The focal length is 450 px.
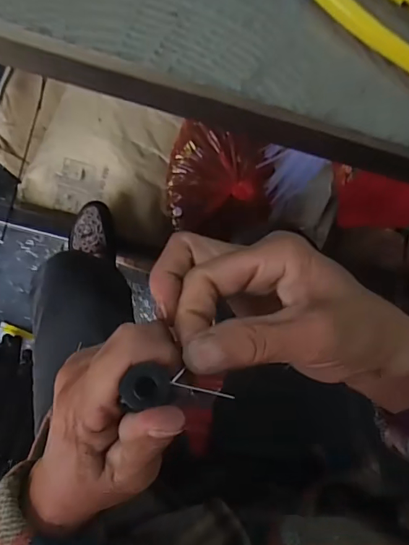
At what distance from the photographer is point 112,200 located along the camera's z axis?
1.005 m

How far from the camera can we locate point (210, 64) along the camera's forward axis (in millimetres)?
307

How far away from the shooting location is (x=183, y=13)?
0.312 metres

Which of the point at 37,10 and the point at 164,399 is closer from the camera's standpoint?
the point at 164,399

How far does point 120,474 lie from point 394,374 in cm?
13.5

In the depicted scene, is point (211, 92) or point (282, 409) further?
point (282, 409)

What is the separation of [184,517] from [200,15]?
12.87 inches

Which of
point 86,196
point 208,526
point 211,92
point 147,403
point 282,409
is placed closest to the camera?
point 147,403

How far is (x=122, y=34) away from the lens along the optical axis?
0.995 feet

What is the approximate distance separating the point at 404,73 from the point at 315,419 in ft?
0.978

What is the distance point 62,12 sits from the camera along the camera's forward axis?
30.1 cm

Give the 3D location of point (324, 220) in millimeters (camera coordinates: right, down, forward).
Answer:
(294, -117, 1147)

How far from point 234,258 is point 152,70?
0.537 ft

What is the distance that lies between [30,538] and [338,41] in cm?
34.6

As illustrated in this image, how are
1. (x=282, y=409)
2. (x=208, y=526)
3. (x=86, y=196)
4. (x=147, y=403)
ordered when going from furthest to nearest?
(x=86, y=196)
(x=282, y=409)
(x=208, y=526)
(x=147, y=403)

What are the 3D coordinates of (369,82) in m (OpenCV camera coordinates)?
(0.108, -0.120, 0.320)

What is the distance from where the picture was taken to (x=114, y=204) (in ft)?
3.305

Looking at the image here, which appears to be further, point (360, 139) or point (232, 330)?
point (360, 139)

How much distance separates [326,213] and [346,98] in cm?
84.2

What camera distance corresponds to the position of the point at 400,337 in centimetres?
20.3

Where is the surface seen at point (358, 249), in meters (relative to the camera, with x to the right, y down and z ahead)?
(0.354, -0.043, 1.063)

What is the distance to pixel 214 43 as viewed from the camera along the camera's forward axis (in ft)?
1.020

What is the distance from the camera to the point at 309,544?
0.783 ft
